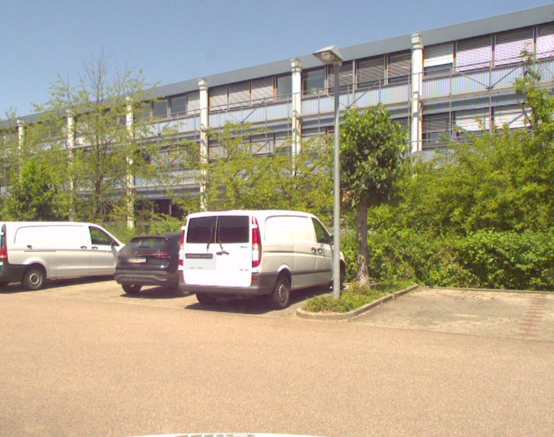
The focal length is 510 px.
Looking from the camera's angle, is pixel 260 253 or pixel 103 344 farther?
pixel 260 253

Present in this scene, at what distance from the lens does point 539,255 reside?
464 inches

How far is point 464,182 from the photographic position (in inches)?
527

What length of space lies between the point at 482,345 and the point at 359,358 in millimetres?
1789

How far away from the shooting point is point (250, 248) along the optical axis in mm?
8966

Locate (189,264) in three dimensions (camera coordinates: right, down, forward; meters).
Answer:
(-1.73, 0.88, 9.56)

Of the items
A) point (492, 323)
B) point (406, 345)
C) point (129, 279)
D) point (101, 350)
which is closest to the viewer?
point (101, 350)

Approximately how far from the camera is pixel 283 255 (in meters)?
9.79

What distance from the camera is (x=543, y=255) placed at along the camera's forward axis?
11751mm

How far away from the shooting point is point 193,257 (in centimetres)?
956

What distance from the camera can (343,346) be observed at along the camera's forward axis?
663 centimetres

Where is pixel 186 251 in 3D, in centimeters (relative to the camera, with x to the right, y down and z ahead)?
(-181, 62, 960)

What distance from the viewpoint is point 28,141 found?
99.8 ft

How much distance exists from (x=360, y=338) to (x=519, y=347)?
6.18 feet

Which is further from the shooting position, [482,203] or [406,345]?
[482,203]

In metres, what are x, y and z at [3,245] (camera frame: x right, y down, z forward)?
(-7.08, 0.67, 12.16)

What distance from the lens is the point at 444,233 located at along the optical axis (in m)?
14.1

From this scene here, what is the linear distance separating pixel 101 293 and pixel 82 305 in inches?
84.0

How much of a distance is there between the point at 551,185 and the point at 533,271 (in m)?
2.34

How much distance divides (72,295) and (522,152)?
11609 millimetres

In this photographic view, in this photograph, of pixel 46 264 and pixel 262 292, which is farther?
pixel 46 264

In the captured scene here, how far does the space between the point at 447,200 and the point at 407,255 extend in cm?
187

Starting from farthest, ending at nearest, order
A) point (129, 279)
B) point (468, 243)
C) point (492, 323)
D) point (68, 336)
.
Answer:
1. point (468, 243)
2. point (129, 279)
3. point (492, 323)
4. point (68, 336)
